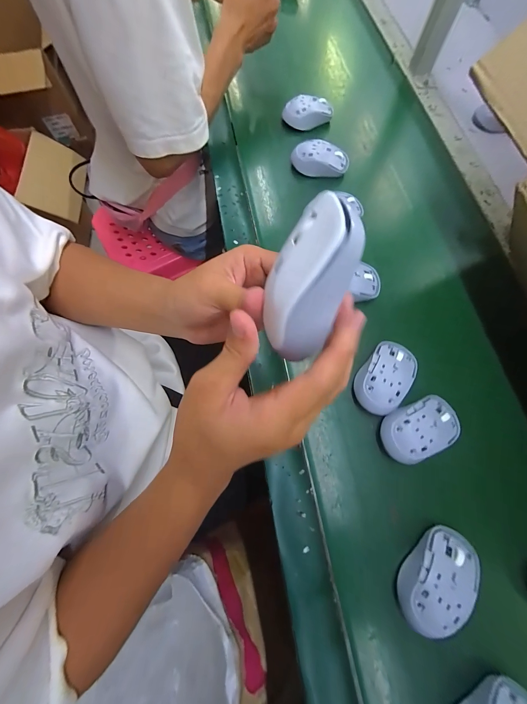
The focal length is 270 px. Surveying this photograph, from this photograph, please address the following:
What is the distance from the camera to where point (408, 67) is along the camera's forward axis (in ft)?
1.96

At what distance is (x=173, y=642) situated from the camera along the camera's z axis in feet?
1.69

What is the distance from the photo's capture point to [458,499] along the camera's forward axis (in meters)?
0.33

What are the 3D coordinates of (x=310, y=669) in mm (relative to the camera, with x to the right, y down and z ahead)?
(46, 309, 266)

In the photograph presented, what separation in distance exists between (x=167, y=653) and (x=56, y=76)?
1.74m

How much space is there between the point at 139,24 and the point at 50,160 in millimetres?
1075

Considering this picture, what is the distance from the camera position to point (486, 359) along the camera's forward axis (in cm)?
39.2

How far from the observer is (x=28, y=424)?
224mm

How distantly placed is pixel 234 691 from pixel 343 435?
400 mm

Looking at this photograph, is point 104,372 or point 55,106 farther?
point 55,106

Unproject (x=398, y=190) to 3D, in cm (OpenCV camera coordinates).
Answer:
(24.9, -29.8, 50.3)

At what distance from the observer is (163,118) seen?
37.9 centimetres

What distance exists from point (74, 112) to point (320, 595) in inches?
67.48

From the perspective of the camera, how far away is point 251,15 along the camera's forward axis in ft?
1.41

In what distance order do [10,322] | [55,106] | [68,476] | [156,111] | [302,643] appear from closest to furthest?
[10,322] → [68,476] → [302,643] → [156,111] → [55,106]

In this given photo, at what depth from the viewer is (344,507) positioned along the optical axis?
1.060 ft

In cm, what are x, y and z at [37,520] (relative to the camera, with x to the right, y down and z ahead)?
(-16.9, 12.6, 20.4)

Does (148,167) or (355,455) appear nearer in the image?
(355,455)

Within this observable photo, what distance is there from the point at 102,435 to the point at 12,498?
125 mm

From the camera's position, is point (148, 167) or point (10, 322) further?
point (148, 167)

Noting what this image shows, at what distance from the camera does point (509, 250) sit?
438 mm

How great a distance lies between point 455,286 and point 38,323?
0.55 metres

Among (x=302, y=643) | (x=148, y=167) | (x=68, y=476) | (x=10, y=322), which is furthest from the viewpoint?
(x=148, y=167)
